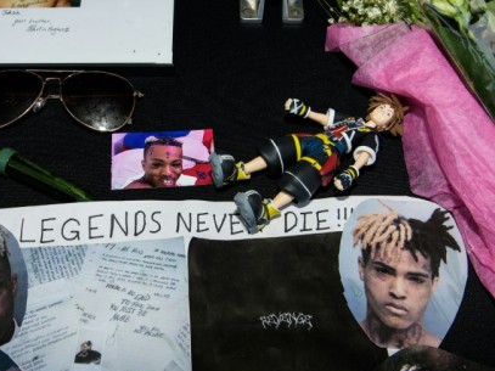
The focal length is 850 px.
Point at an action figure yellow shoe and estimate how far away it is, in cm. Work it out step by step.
Position in the image: (254, 211)
Edges: (236, 194), (268, 223)
Size in pixels = √((268 - 236)² + (223 - 194)²) = 43 px
Actual size ≈ 3.2 cm
Distance from the camera = focal length · actual size / size in pixels = 850 · 3.2 / 43 = 63.3 cm
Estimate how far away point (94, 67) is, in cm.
71.3
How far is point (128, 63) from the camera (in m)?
0.708
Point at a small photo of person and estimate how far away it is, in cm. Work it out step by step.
Position in the image: (403, 271)
Edges: (392, 200), (414, 344)
Size in pixels = √((414 - 392)² + (344 - 200)²) = 146 px
Actual size ≈ 11.0 cm
Distance from the camera = focal length · actual size / size in pixels = 850 · 11.0 / 146 = 64.0 cm
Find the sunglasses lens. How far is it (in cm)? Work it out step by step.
Position in the image: (99, 100)
Edges: (62, 88), (133, 111)
Size in pixels = √((133 - 62)² + (111 - 88)²) = 75 px
Actual size ≈ 6.1 cm
Distance from the camera = focal length · actual size / size in pixels = 850 · 6.1 / 75 = 69.1 cm
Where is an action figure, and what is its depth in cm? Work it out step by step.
Position in the image: (309, 157)
Edges: (234, 198), (406, 108)
Size in pixels = √((406 - 234)² + (198 - 108)²) = 194 px
Actual size ≈ 15.1 cm
Distance from the camera = focal length · actual size / size in pixels = 850 · 15.1 / 194 = 66.2 cm
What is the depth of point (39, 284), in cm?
63.4
